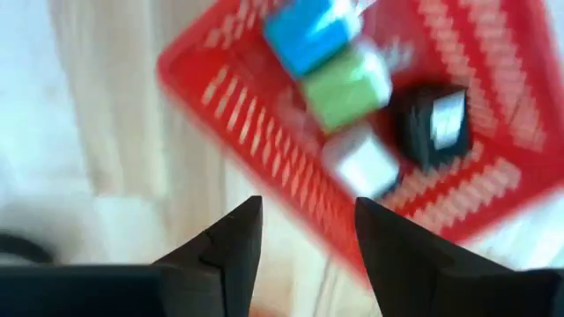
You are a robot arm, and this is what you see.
Tell me the along-axis distance from the gripper's tips to the red basket at column 477, row 42. A rough figure will do.
0.04 m.

I need to line up with the red basket at column 477, row 42. How far sideways?
A: left 0.07 m B: right 0.07 m
B

in my own camera frame should I move up or down so I'm pointing straight at the red basket at column 477, row 42
A: down B: up
B

